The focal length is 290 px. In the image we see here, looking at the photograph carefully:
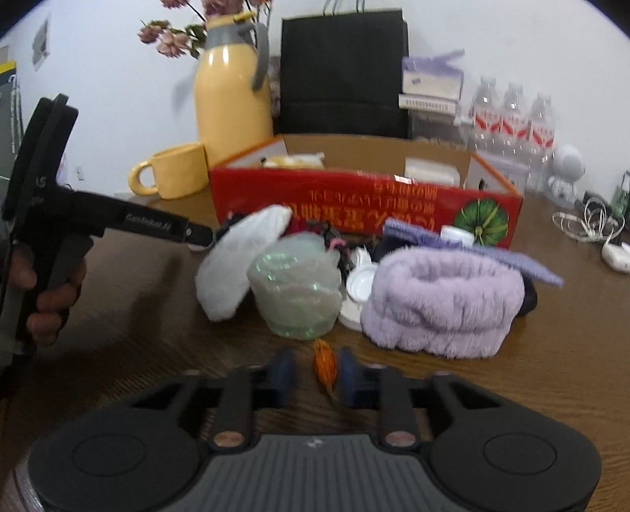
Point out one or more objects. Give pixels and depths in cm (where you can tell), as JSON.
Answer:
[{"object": "black paper bag", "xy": [342, 75], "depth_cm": 44.0}, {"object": "fluffy lilac band", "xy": [441, 299]}, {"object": "open red cardboard box", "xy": [354, 208], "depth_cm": 27.2}]

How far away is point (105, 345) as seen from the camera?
0.182 meters

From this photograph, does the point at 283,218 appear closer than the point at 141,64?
Yes

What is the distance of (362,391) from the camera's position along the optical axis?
8.8cm

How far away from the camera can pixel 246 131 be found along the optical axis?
0.429 metres

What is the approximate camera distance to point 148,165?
1.334 feet

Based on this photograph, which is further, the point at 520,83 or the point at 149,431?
the point at 520,83

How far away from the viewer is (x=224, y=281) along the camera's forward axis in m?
0.200

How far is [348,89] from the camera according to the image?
454mm

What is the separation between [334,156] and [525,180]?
34.8cm

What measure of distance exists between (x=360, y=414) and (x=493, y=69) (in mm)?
648

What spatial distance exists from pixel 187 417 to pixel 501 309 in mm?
156

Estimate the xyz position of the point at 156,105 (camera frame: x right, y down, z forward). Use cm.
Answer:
(-52.9, -58.5, 72.8)

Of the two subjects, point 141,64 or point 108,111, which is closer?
point 141,64

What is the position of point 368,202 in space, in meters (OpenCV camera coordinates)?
(0.048, -0.076, 0.264)

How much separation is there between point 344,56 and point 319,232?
40.6 cm

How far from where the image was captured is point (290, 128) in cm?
53.9

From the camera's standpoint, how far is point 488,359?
0.166 meters
